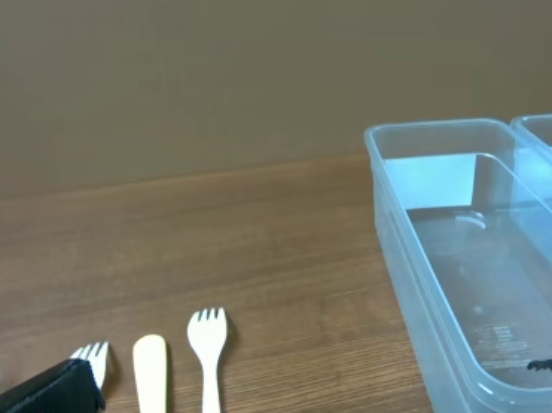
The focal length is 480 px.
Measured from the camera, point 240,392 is 314 millimetres away.
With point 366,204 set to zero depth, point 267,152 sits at 110 millimetres.
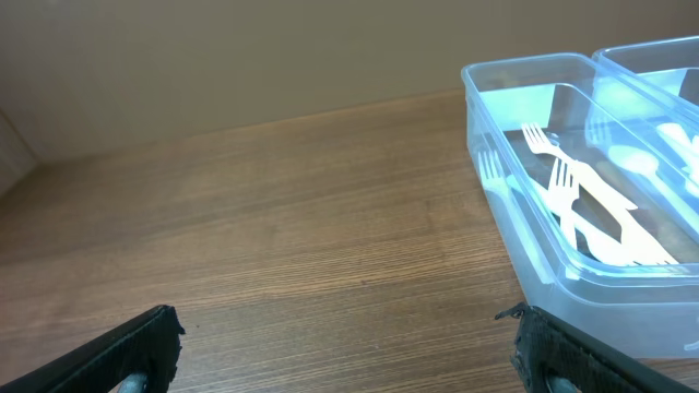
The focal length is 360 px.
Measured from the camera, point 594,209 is 333 millimetres away.
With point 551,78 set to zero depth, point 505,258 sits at -99 millimetres.
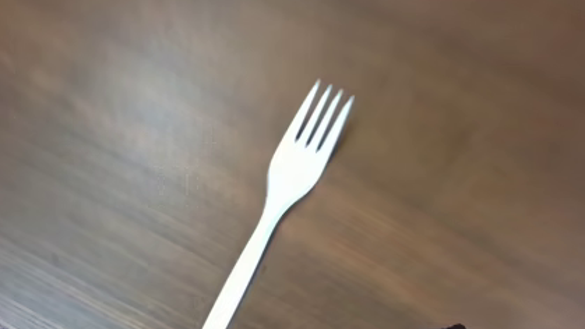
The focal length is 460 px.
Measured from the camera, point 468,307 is 242 millimetres away.
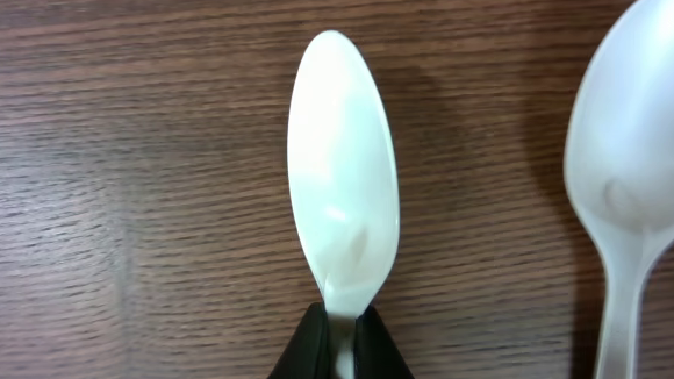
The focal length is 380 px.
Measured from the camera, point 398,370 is 62 millimetres away.
